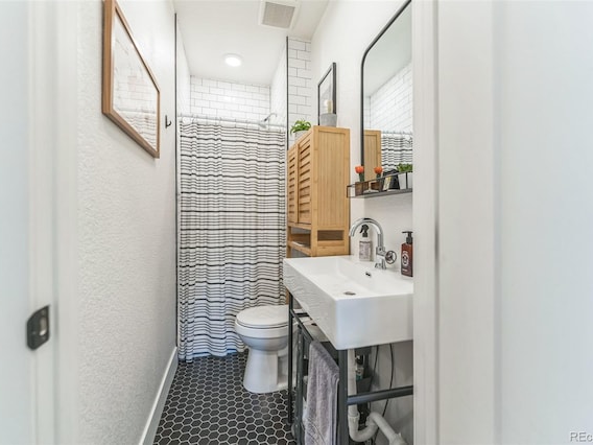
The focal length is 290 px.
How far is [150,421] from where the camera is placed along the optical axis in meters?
1.43

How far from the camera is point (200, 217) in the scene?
2289 mm

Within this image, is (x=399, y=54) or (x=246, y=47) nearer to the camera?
(x=399, y=54)

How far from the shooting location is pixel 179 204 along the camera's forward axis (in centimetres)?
228

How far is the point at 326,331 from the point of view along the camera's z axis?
0.94 metres

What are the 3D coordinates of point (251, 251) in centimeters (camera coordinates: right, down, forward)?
(-37, 24, 239)

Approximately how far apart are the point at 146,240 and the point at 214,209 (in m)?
0.93

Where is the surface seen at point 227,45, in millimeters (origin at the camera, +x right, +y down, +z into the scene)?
(-623, -1596, 2609)

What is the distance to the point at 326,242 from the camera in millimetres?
1827

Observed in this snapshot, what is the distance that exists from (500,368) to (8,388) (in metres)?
0.74

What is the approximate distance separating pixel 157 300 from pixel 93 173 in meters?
1.04

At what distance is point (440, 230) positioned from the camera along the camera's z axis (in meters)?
0.52

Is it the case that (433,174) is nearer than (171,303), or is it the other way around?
(433,174)

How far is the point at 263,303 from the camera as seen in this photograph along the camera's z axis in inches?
95.2

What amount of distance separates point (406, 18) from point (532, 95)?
3.65 ft

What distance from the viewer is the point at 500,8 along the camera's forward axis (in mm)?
408

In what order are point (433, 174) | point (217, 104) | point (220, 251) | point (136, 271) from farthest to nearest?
point (217, 104)
point (220, 251)
point (136, 271)
point (433, 174)

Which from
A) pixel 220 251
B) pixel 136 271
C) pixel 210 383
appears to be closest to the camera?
pixel 136 271

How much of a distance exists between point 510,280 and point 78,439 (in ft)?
3.00

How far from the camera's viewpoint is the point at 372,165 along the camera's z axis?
4.92 feet

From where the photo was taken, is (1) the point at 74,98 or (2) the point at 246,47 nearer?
(1) the point at 74,98

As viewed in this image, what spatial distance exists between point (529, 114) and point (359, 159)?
4.24ft

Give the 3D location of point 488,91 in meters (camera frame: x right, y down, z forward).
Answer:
(0.29, -0.20, 0.42)
